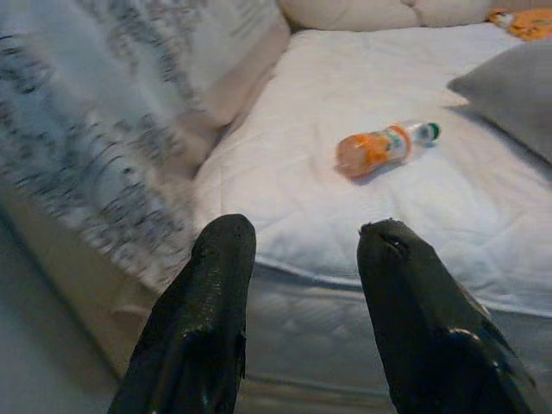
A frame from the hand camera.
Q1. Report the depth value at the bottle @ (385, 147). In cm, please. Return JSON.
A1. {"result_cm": 46.9}

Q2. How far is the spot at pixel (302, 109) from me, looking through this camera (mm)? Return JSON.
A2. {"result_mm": 685}

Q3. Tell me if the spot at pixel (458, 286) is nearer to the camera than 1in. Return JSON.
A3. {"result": false}

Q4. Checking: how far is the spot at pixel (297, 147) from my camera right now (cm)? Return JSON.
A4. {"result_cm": 56.9}

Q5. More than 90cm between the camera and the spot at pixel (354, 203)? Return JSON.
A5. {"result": false}

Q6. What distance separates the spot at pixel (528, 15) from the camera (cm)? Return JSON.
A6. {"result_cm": 120.2}

